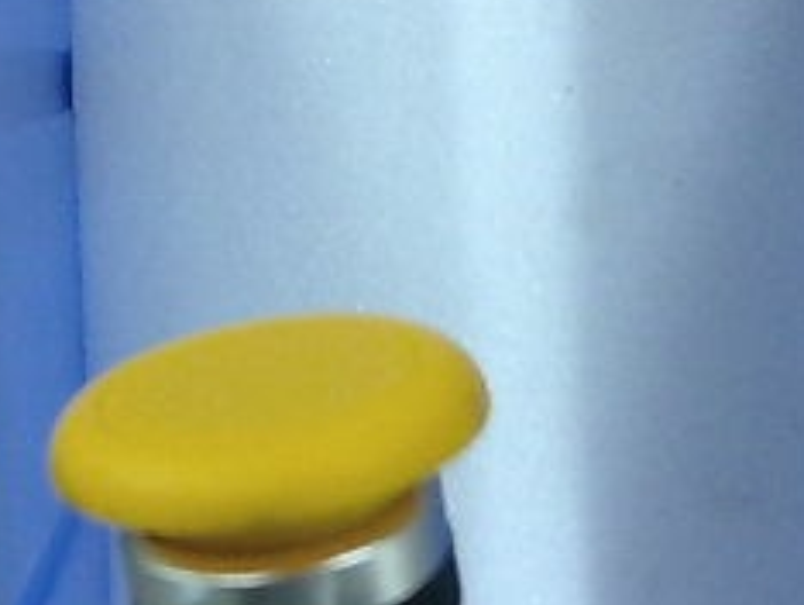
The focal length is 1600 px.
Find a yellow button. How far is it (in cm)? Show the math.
Position in the image: (269, 434)
Opposite edges: (56, 474), (486, 395)
Size in the image = sqrt((486 - 56)^2 + (474 - 395)^2) = 437 px
Real size ≈ 4.1 cm
Depth = focal length * real size / size in the image = 1600 * 4.1 / 437 = 15.0 cm
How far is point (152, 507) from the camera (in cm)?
14.2
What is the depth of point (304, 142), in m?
0.315
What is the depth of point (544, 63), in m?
0.314
